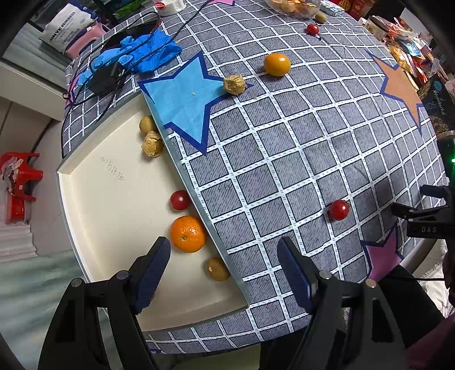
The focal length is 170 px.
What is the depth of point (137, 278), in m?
0.068
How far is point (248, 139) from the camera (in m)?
0.183
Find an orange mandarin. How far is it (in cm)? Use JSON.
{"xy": [187, 233], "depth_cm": 15.4}
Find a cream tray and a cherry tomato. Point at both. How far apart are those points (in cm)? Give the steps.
Cream tray: at (113, 216), depth ~ 19.6 cm
Cherry tomato: at (179, 199), depth ~ 17.2 cm
Offset in the image plane ~ 10.4 cm
Depth offset = 19.6 - 17.2 = 2.4 cm
Distance = sqrt(offset in the image plane**2 + depth offset**2) = sqrt(10.4**2 + 2.4**2) = 10.7 cm
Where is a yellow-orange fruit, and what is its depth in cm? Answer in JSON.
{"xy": [276, 65], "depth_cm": 15.9}
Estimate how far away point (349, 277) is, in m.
0.158
